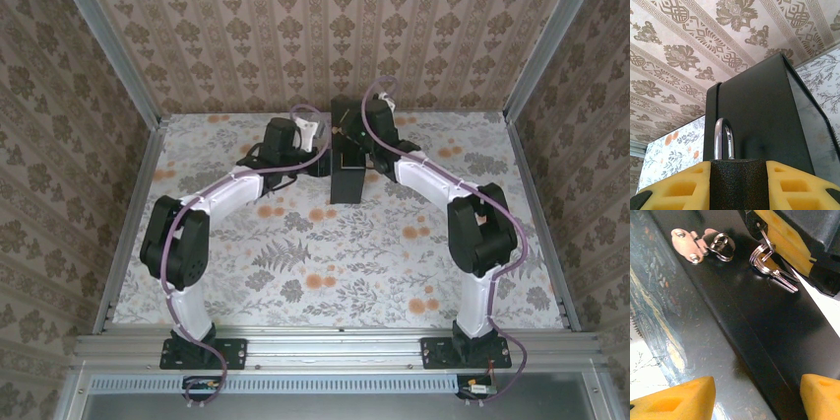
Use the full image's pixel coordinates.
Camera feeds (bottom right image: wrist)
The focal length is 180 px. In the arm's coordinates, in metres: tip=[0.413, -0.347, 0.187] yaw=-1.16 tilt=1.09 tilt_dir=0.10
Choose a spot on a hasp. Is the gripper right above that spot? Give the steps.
Hasp: at (689, 244)
Spot straight below the gripper: (764, 383)
Offset right in the picture ≈ -0.053 m
Offset up in the picture ≈ 0.063 m
Picture right, in the arm's axes = (cos(yaw), sin(yaw)) = (cos(-1.16), sin(-1.16)) = (0.399, -0.917)
Picture up, in the arm's axes = (-sin(yaw), cos(yaw)) = (0.917, 0.399)
Move = offset right × picture right + offset up × picture up = -0.053 × (0.399, -0.917) + 0.063 × (0.917, 0.399) = (0.037, 0.074) m
Target = tip + move = (0.413, -0.347) + (0.037, 0.074) = (0.450, -0.273) m
Distance to move = √(0.037² + 0.074²) = 0.083 m
Lined up (within 0.02 m)? 0.083 ≥ 0.02, so no
